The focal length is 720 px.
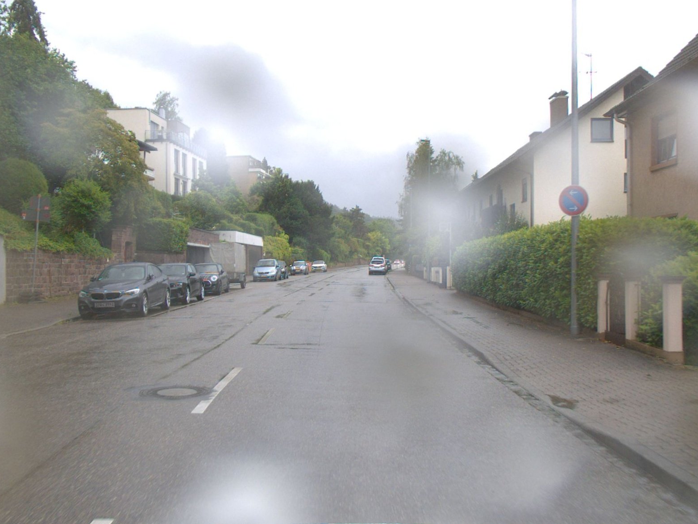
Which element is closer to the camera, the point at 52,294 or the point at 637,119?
the point at 637,119

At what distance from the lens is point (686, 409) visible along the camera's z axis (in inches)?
288

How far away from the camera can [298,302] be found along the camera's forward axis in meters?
24.6

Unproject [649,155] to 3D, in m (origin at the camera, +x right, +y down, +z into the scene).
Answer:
(9.28, -3.14, 22.45)

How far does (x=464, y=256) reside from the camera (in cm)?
2819

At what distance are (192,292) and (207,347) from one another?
13.8 meters

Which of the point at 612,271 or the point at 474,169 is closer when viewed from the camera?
the point at 612,271

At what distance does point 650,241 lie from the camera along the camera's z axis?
1363 centimetres

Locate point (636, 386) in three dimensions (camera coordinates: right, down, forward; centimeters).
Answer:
(346, 142, 876)

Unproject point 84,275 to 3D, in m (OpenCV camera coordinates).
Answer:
(-11.08, 0.53, 29.98)

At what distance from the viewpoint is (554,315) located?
16909mm

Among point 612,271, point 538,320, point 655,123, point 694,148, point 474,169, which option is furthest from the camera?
point 474,169

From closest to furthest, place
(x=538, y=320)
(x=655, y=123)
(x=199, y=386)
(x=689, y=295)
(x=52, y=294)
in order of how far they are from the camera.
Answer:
(x=199, y=386)
(x=689, y=295)
(x=538, y=320)
(x=655, y=123)
(x=52, y=294)

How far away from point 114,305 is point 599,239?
12.6 metres

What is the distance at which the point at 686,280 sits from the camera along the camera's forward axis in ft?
35.0

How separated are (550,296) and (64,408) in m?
11.6

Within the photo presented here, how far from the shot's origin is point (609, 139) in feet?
129

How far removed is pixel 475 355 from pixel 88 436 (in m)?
6.89

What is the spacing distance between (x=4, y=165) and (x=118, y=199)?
7235 millimetres

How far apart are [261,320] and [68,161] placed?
71.1 feet

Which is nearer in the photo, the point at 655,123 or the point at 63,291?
the point at 655,123

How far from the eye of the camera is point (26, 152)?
35.2 metres

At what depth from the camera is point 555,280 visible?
631 inches
